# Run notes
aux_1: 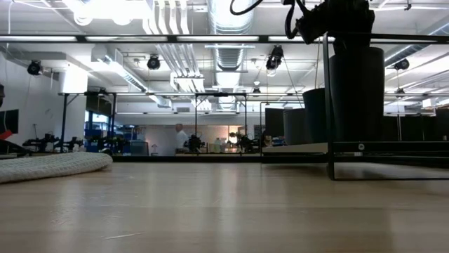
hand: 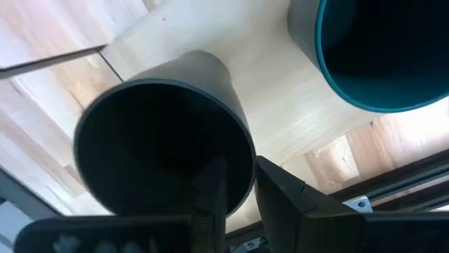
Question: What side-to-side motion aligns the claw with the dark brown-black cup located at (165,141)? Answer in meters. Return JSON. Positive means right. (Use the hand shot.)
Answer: {"right_m": -0.053}

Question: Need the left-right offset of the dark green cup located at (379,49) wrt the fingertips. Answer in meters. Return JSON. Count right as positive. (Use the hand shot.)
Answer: {"right_m": 0.093}

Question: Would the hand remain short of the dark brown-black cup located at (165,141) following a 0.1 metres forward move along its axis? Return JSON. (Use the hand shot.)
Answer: {"answer": false}

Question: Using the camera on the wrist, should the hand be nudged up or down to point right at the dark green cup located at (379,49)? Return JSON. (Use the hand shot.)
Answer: {"answer": "up"}

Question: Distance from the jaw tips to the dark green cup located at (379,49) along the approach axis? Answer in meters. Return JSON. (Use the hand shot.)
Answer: {"answer_m": 0.062}

